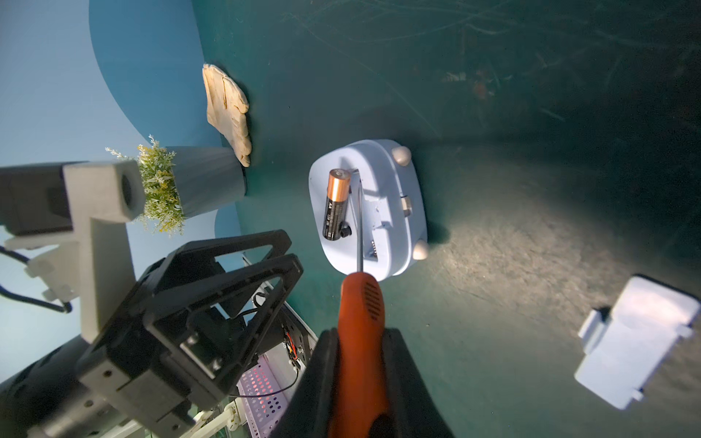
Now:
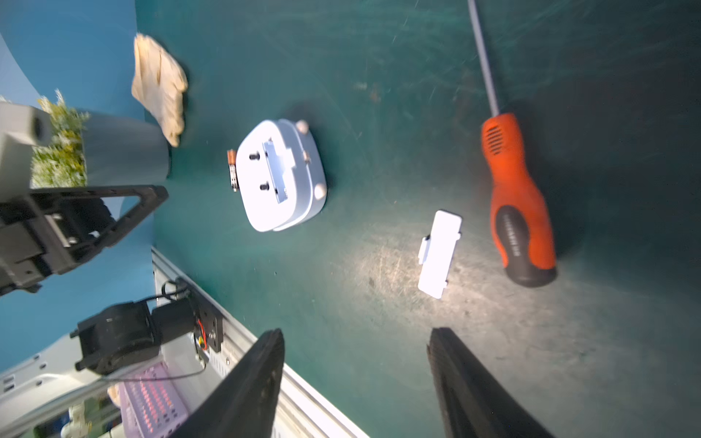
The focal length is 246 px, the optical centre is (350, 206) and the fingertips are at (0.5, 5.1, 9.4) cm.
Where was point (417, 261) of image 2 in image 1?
[578, 345]
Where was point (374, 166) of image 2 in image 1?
[485, 194]
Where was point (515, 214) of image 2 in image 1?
out of view
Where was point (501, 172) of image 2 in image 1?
out of view
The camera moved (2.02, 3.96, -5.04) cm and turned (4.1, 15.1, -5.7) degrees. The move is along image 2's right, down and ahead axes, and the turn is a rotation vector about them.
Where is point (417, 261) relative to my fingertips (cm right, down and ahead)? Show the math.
In image 1: (578, 345)
Lens distortion: small
With the camera's turn undone = (578, 345) rotated by (-4.1, -15.1, 5.7) degrees = (473, 359)
Disparity in y = 359 - 261 = 98 px
Pixels from centre = 359 - 206 = 153 px
Depth = (focal length · move down - pixels from centre · move ahead) / disparity = (246 · 3.96 - 153 · (-5.04)) / 98 = (974.16 - (-771.12)) / 98 = 1745.28 / 98 = 17.8 cm
Right of the camera ≈ 4.8 cm
Down from the camera ≈ 3.8 cm
Offset = (right, down, depth) - fingertips = (4.8, 3.8, 17.8) - (0.5, 5.1, 9.4) = (4.3, -1.3, 8.4) cm
Between the fingers? no
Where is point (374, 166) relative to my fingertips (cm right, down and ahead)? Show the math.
In image 1: (485, 194)
Lens distortion: small
With the camera's turn undone = (485, 194) rotated by (-4.1, -15.1, 5.7) degrees = (410, 221)
Disparity in y = 221 - 166 = 55 px
Pixels from centre = 221 - 206 = 15 px
Depth = (focal length · move down - pixels from centre · move ahead) / disparity = (246 · 3.96 - 15 · (-5.04)) / 55 = (974.16 - (-75.6)) / 55 = 1049.76 / 55 = 19.1 cm
Right of the camera ≈ 1.8 cm
Down from the camera ≈ -2.8 cm
Offset = (right, down, depth) - fingertips = (1.8, -2.8, 19.1) - (0.5, 5.1, 9.4) = (1.3, -7.9, 9.7) cm
Between the fingers? no
